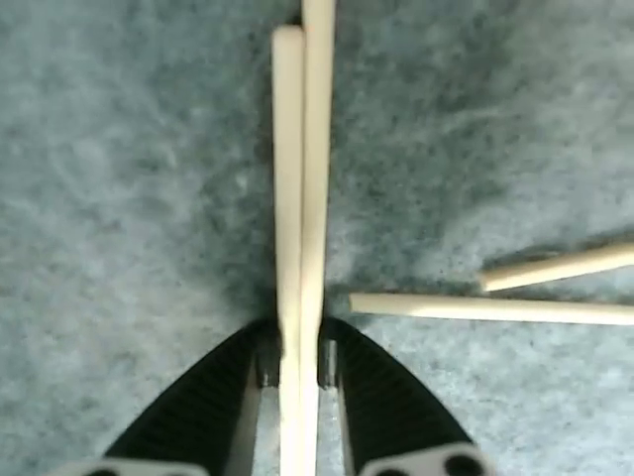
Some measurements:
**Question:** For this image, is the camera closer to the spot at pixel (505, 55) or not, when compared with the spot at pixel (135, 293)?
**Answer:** Yes

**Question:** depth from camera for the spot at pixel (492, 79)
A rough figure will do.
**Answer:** 101 mm

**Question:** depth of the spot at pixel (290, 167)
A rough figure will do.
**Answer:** 107 mm

